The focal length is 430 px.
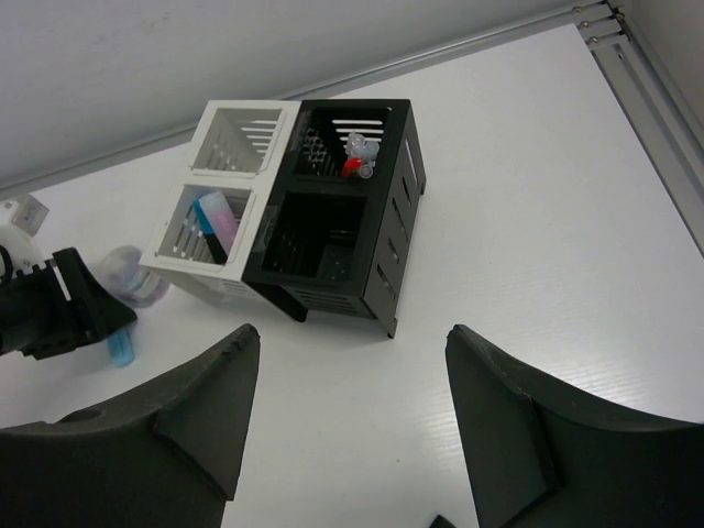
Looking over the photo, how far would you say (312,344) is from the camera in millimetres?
451

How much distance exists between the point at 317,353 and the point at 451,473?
0.169 meters

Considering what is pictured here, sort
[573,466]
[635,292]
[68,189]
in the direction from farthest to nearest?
1. [68,189]
2. [635,292]
3. [573,466]

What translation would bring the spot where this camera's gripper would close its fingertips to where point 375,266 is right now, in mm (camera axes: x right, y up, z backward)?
(16, 24, -190)

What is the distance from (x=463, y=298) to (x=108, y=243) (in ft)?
1.543

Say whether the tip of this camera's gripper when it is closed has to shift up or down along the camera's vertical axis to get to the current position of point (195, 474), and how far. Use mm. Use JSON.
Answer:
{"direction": "down", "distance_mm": 20}

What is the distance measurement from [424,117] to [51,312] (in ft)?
1.494

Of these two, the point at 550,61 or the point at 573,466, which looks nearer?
the point at 573,466

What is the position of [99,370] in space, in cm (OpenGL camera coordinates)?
(-30.4, -12.1, -50.5)

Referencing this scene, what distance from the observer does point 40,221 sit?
1.387ft

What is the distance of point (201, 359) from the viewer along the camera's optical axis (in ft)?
0.359

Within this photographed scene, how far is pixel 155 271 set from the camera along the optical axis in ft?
1.279

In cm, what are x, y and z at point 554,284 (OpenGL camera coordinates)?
(18.9, -1.7, -41.3)

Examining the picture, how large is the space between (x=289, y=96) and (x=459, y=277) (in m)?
0.384

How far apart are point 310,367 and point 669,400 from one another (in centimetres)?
31.9

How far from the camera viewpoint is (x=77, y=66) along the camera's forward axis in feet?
1.889

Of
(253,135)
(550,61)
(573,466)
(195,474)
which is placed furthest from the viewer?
(550,61)

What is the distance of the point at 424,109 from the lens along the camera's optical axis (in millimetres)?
535

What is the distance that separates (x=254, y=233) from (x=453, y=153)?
0.852 feet

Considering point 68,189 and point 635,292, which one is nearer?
point 635,292

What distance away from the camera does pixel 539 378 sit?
3.69 inches

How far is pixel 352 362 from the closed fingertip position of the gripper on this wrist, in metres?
0.294

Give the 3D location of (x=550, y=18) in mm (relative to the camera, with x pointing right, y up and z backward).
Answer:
(255, 329, -566)

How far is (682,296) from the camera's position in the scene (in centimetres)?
38.2

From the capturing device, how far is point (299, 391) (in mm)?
436

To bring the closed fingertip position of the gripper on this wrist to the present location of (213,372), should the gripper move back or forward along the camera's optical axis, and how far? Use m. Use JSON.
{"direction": "back", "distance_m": 0.047}

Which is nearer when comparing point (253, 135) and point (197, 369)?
point (197, 369)
